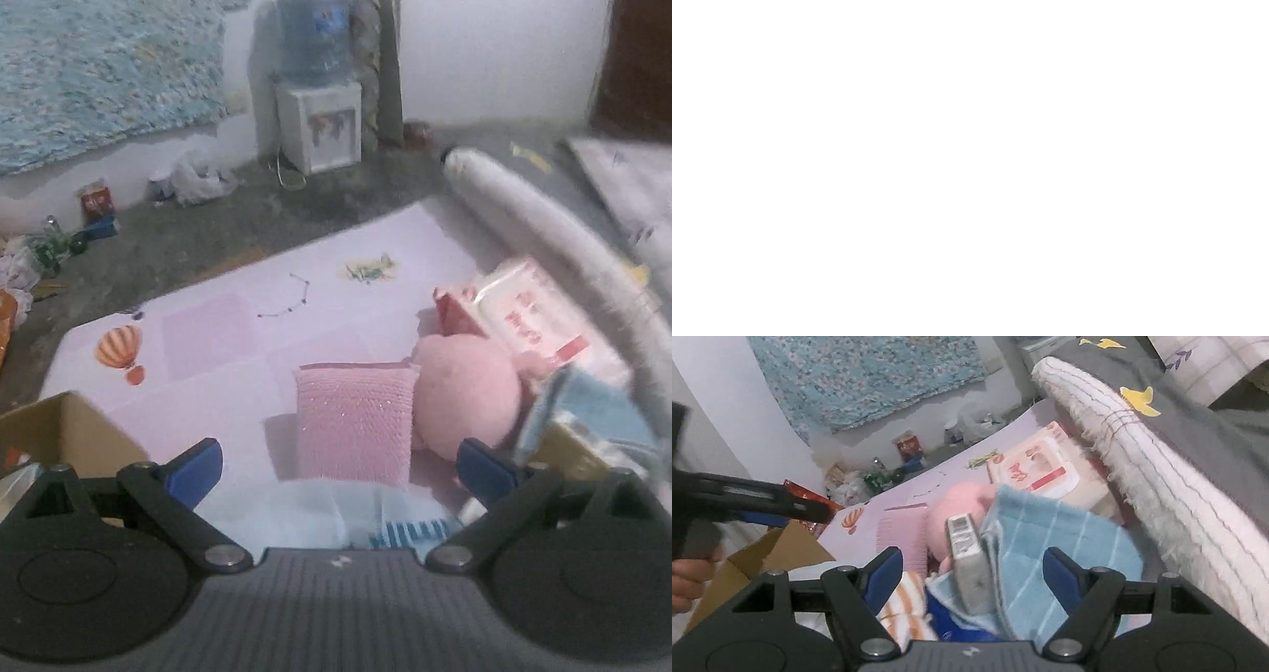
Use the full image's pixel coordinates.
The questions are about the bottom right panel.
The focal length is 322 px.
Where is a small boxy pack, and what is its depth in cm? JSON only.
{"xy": [969, 554], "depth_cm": 21.5}
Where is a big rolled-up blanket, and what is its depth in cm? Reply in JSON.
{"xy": [1159, 483], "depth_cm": 17.4}
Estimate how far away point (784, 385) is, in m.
1.597
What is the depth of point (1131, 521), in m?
0.229
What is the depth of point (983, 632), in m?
0.215
